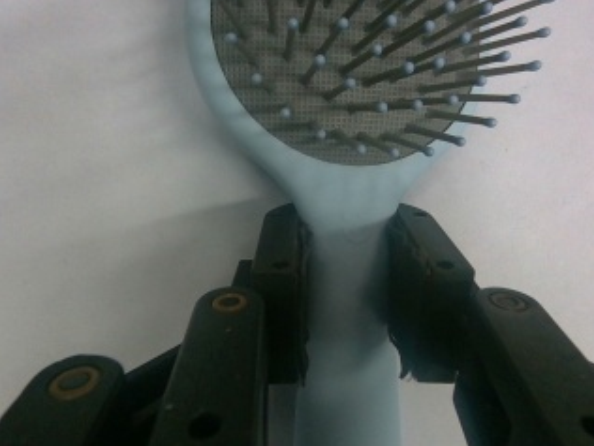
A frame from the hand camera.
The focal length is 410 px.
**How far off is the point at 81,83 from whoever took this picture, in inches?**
approximately 4 in

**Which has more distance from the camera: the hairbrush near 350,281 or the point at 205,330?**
the hairbrush near 350,281

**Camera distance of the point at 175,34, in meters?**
approximately 0.10 m

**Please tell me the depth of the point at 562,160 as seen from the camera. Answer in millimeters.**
approximately 114 mm

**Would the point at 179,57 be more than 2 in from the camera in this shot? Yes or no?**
yes

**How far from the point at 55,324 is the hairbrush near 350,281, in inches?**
approximately 3 in

